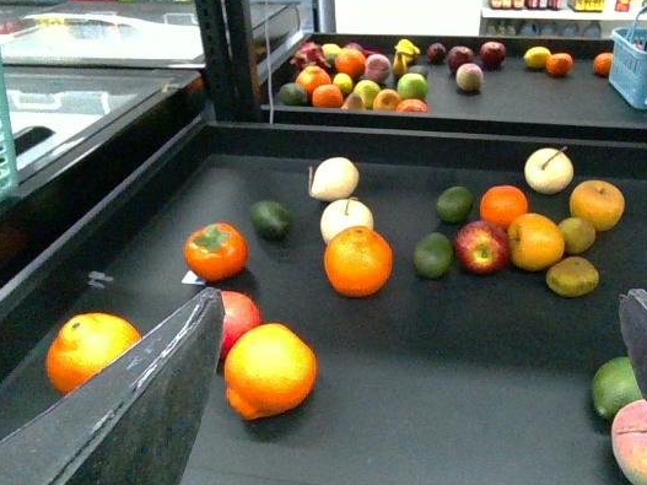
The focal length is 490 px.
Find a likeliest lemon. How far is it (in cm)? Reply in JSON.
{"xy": [537, 242], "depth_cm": 72.9}
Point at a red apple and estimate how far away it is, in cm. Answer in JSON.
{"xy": [483, 247], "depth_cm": 72.5}
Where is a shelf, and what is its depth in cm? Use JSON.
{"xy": [476, 389], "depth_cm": 57.7}
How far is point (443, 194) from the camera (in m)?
0.886
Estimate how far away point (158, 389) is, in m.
0.075
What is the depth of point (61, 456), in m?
0.059
